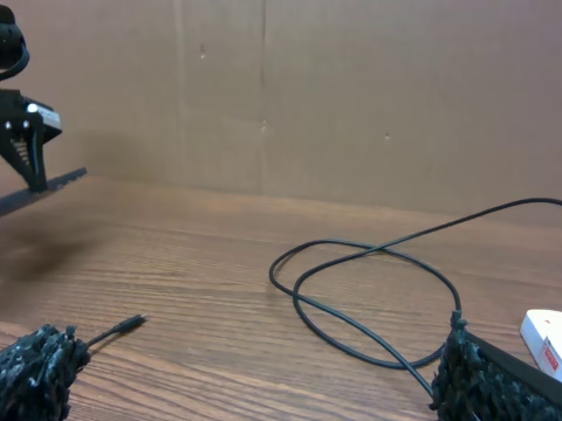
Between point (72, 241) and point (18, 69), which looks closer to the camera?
point (18, 69)

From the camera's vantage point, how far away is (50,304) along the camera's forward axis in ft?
1.241

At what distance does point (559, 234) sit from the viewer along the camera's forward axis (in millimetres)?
556

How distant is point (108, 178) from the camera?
2.331ft

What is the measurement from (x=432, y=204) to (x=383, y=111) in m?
0.166

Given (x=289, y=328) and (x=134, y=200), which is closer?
(x=289, y=328)

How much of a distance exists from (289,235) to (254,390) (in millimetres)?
255

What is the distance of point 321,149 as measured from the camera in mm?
613

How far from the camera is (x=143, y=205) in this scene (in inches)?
23.79

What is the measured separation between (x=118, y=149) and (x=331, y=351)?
54.3 centimetres

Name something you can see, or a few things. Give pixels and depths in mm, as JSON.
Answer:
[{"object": "phone", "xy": [7, 204], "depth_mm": 332}]

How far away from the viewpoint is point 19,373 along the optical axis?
0.070 meters

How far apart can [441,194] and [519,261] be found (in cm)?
15.2

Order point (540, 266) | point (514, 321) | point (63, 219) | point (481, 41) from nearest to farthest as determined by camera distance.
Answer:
point (514, 321)
point (540, 266)
point (481, 41)
point (63, 219)

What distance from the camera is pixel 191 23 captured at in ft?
1.889

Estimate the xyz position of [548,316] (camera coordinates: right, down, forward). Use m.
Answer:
(0.243, 0.096, 0.357)

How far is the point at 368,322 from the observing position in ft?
1.237

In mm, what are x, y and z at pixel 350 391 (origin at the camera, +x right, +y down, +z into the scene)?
(55, 143, 304)
